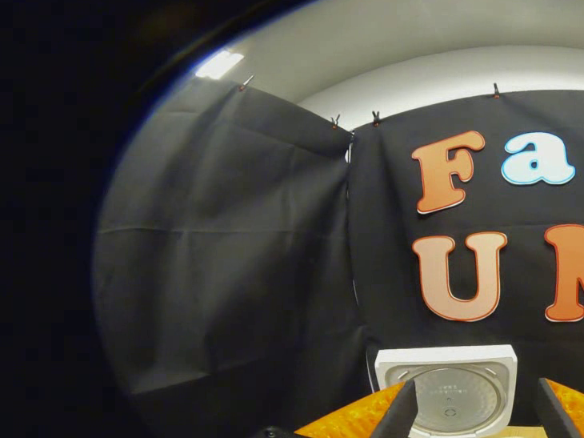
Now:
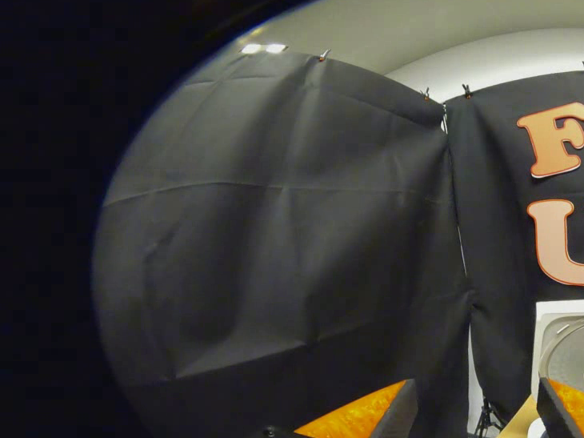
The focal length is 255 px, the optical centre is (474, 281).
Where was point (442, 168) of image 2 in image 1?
[338, 203]
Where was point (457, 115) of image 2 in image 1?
[362, 145]
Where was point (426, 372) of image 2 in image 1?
[326, 404]
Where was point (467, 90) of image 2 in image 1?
[376, 118]
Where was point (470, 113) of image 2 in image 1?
[375, 142]
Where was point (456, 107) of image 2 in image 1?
[362, 136]
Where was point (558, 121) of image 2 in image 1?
[451, 152]
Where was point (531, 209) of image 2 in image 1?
[416, 246]
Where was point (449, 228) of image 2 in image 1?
[340, 263]
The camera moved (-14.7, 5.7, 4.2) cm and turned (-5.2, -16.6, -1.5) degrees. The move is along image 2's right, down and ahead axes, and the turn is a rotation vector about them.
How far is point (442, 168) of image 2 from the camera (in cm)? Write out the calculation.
In image 1: (338, 203)
Lens distortion: too large to triangulate
Depth ≈ 98.5 cm
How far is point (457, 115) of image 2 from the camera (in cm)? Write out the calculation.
In image 1: (362, 145)
Lens distortion: too large to triangulate
Depth ≈ 98.4 cm
